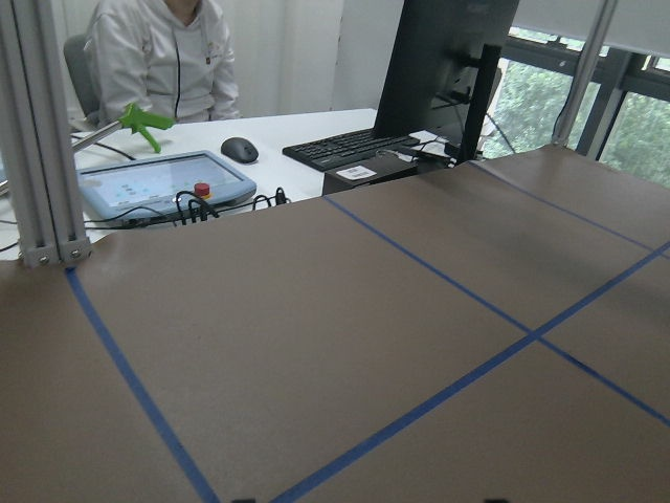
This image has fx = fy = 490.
Q: How far apart, point to point, are the spot at (325, 291) and the spot at (240, 428) in centimeters? Reply in plain English.
A: About 23.7cm, straight-line.
Q: How far away from the viewer does the spot at (593, 384) sit in centimeters? Reply in plain English.
A: 53.7cm from the camera.
Q: camera to the spot at (615, 245) distance pls
Measure in centimeters. Reply in plain English.
A: About 88.3cm.
Q: Of the spot at (164, 56) and the spot at (474, 128), which is a longer way from the camera? Reply in plain English.
A: The spot at (164, 56), I'd say.
Q: I want to know how far the spot at (95, 425) is from the camera. Measure in centimeters. Reply in plain English.
A: Its depth is about 40.1cm.
Q: The spot at (474, 128) is how far from the spot at (95, 425) in centimeters? Reply in plain English.
A: It comes to 103.8cm.
Q: What distance separates the spot at (325, 291) from the camera in centimeters? Reply in plain English.
A: 62.2cm from the camera.
